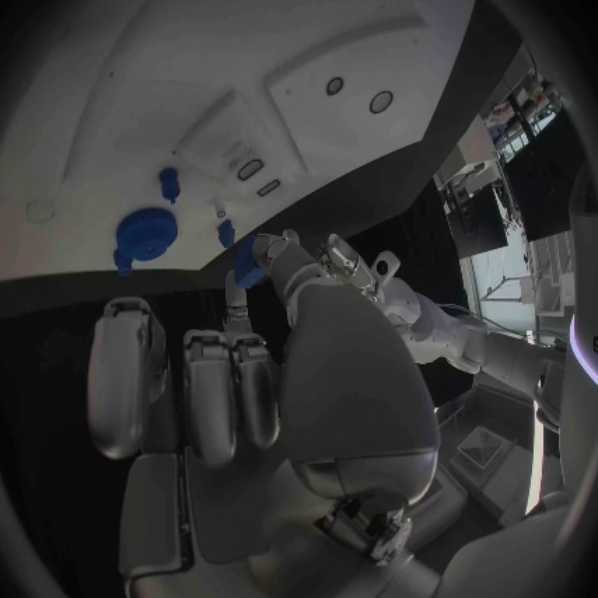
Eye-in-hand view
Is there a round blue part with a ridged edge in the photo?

Yes, a round blue part with a ridged edge is on the pale surface at the upper left.

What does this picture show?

It shows a wide-angle view past a grey robotic hand toward a pale panel with blue parts, with more robot hardware and a room off to the right.

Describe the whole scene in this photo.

A grey robotic hand with its fingers extended fills the lower middle of the view, in front of a large pale panel with raised sections and several oval or rounded openings. A round blue ridged part and several smaller blue pieces are on or near the panel. On the right are parts of another robot arm and a bright, cluttered room in the background.

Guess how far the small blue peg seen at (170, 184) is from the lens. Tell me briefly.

About 105 mm.

